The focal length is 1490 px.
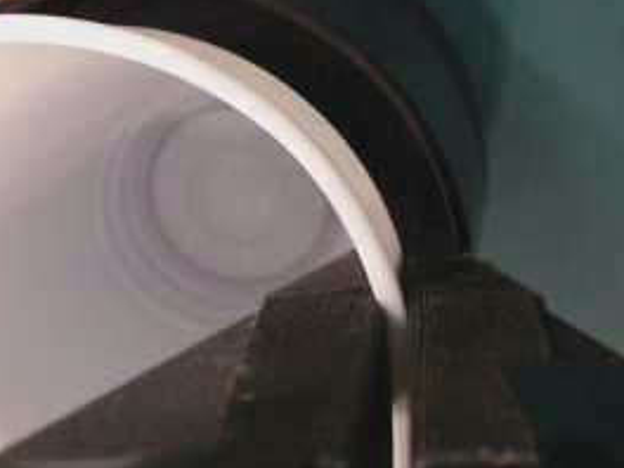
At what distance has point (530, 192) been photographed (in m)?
0.232

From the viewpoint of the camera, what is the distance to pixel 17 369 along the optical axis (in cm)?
17.1

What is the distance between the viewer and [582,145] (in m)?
0.228

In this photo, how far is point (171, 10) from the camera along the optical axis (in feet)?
0.522

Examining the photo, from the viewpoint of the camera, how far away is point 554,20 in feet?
0.731

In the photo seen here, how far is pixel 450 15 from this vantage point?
22.5 centimetres
